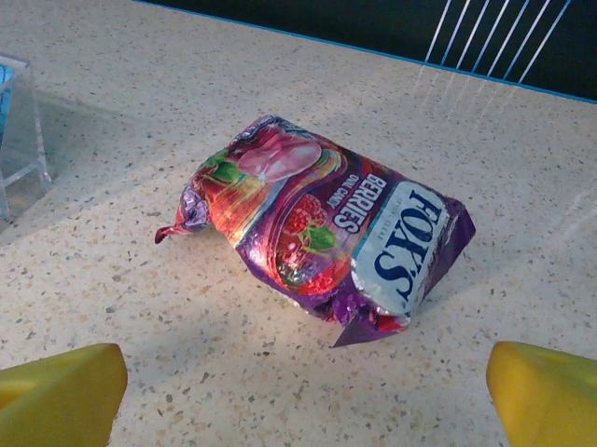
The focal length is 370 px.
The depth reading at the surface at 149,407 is 0.14 m.
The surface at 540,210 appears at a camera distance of 0.26 m.
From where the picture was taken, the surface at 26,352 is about 0.15 m away.
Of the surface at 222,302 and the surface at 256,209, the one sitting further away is the surface at 222,302.
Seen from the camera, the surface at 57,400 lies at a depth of 0.07 m.
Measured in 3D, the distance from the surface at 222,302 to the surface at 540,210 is 0.23 m.
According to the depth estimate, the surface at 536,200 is 0.26 m from the camera.
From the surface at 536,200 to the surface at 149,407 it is 0.28 m.
